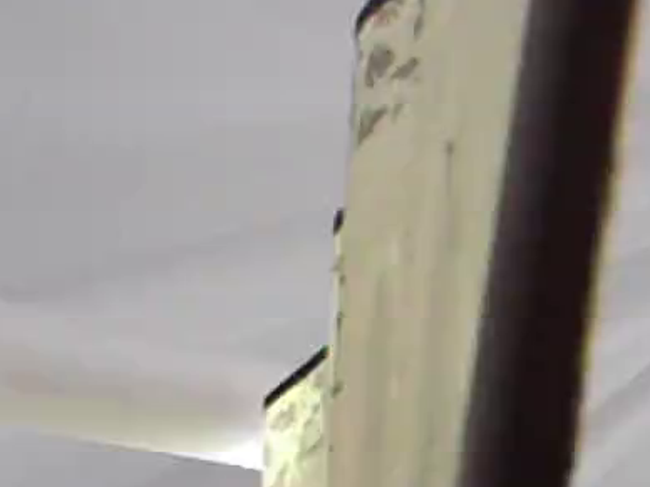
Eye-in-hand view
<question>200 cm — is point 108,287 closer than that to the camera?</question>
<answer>yes</answer>
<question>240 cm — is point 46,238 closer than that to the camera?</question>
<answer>yes</answer>
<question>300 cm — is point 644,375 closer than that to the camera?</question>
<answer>yes</answer>
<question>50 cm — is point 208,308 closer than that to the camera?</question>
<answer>no</answer>
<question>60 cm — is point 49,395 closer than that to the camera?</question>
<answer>yes</answer>
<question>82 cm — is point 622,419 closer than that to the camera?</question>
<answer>no</answer>
